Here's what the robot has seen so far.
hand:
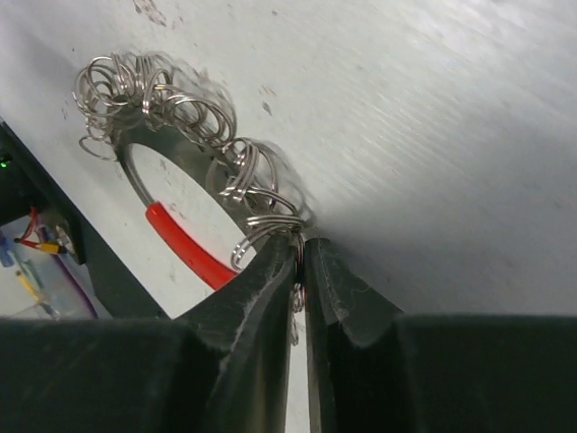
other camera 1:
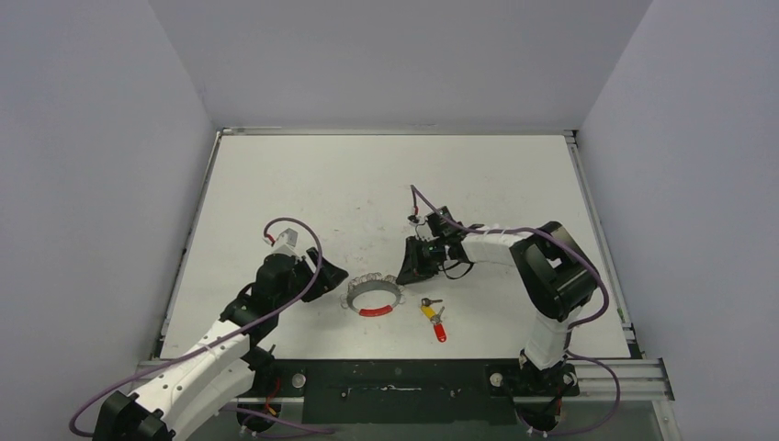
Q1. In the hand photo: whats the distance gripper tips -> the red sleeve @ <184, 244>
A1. 9.1 cm

